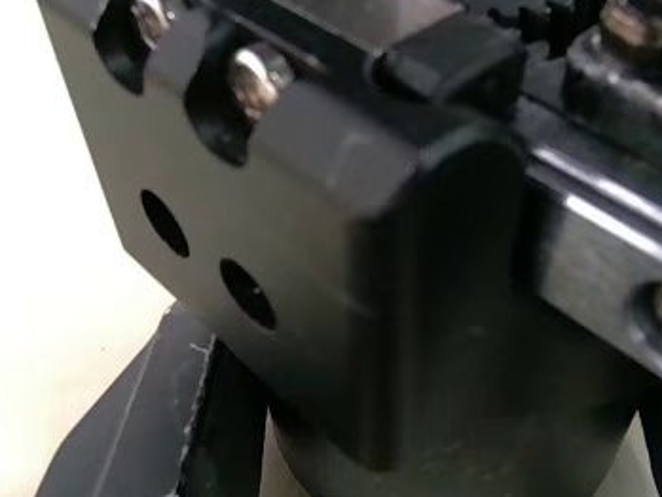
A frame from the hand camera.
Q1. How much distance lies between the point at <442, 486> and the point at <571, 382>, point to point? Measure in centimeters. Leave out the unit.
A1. 1.8

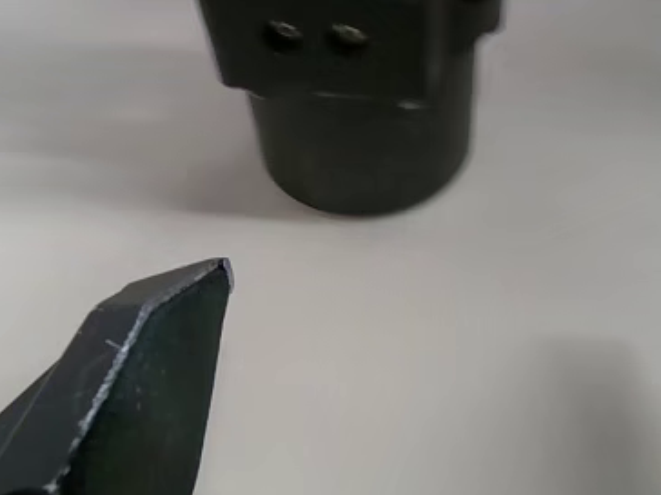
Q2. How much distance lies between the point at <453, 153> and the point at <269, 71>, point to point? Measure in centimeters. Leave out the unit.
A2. 4.5

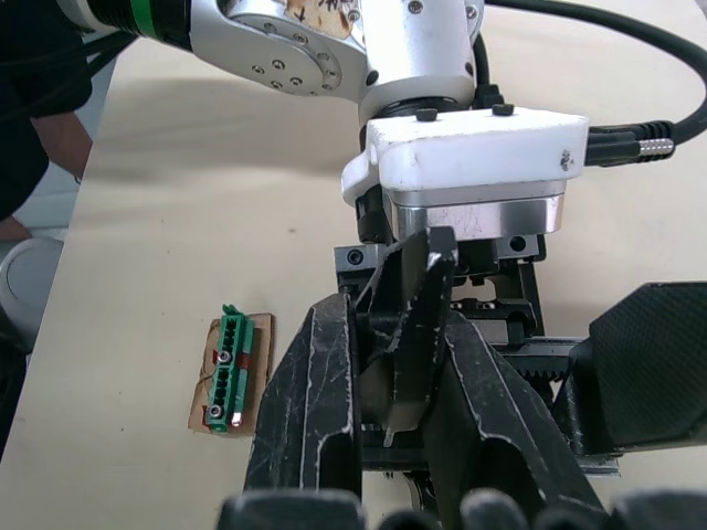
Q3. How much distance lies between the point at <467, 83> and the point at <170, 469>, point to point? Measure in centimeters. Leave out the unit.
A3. 18.2

